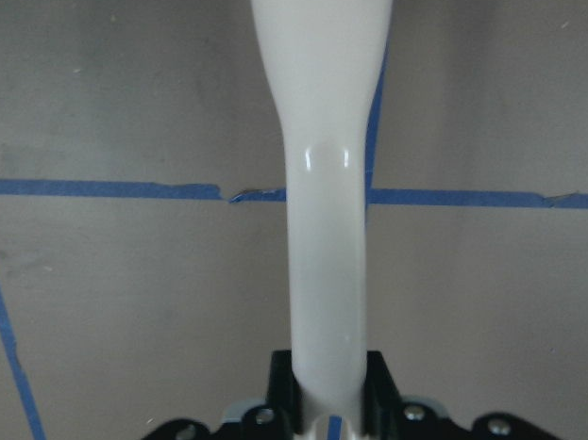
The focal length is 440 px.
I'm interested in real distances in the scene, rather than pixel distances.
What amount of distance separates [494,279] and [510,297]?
20 mm

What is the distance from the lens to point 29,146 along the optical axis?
24.5 centimetres

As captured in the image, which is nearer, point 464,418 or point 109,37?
point 109,37

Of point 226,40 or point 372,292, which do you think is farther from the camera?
point 372,292

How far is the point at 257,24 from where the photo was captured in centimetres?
12.3

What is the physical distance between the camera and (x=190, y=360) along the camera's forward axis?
31.5 cm

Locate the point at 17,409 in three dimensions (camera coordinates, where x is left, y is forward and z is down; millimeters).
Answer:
(215, 338, 148)

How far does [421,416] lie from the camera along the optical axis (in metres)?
0.11

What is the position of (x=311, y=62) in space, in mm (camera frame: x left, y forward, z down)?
(-5, 112, -40)

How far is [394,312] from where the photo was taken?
0.30 m

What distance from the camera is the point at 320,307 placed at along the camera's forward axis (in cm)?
12.3

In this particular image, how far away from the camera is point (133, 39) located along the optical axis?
22.0cm

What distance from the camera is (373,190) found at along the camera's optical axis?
0.839 ft

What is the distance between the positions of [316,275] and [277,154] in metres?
0.14

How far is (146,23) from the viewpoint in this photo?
0.711ft

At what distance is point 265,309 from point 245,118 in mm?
129

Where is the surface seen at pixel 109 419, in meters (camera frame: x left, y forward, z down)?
(0.145, 0.343, 0.157)

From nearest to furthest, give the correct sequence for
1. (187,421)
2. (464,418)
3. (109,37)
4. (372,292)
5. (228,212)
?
1. (187,421)
2. (109,37)
3. (228,212)
4. (372,292)
5. (464,418)

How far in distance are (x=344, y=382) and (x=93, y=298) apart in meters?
0.22

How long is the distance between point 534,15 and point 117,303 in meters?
0.29

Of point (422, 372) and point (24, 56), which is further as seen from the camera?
point (422, 372)

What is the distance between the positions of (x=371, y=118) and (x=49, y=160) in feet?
0.60

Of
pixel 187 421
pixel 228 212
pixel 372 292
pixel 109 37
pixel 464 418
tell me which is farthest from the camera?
pixel 464 418
